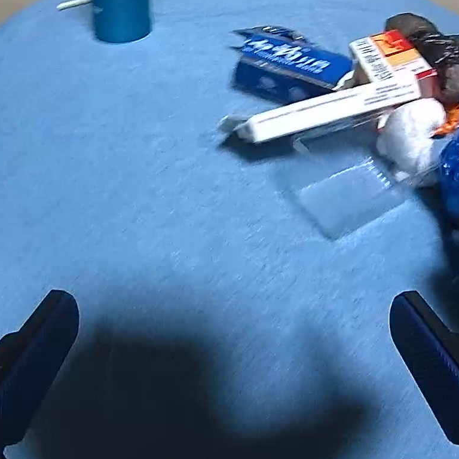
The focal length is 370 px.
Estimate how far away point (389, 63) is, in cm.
25.0
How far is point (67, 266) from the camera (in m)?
0.176
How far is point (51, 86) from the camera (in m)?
0.281
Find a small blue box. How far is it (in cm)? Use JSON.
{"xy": [284, 70], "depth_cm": 25.3}
